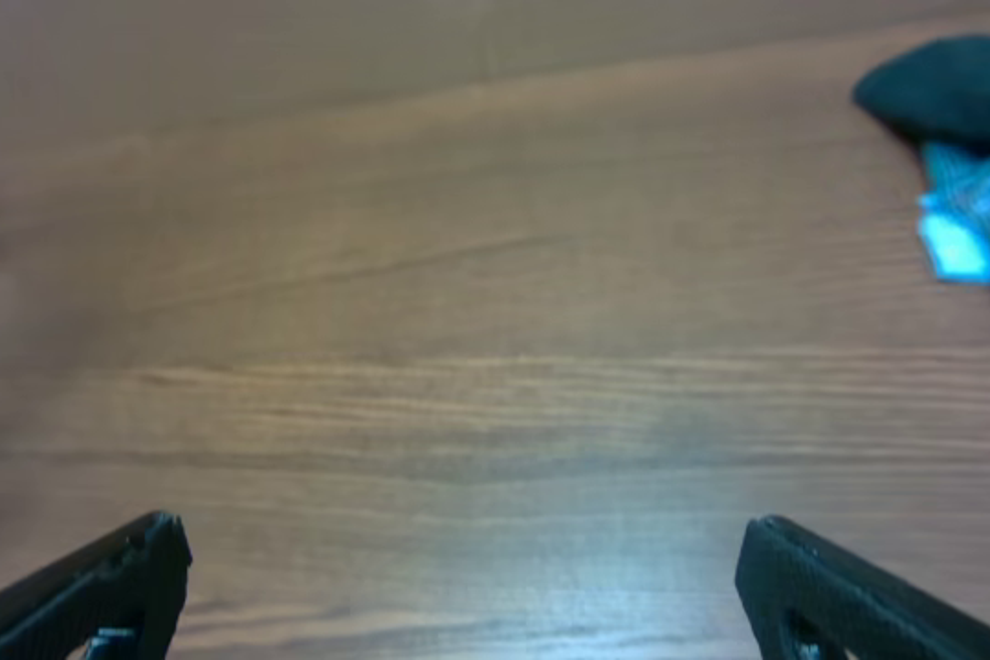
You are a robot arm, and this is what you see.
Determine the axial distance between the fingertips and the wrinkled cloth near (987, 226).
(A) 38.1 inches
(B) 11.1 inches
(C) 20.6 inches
B
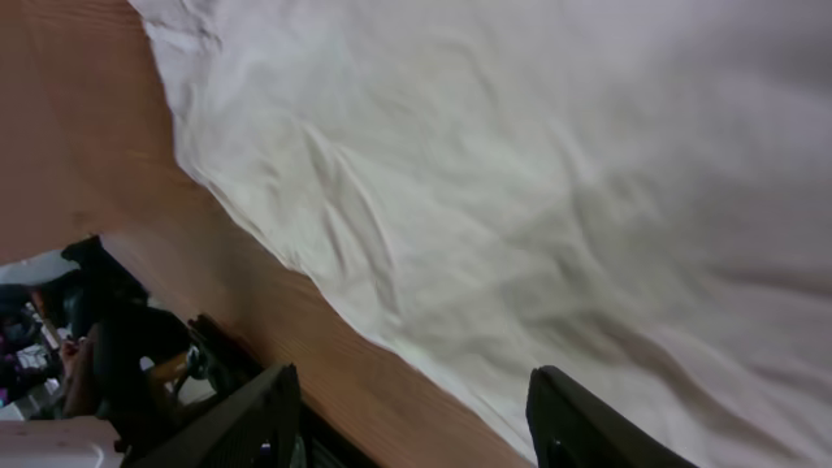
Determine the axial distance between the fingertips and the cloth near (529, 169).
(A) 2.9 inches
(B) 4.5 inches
B
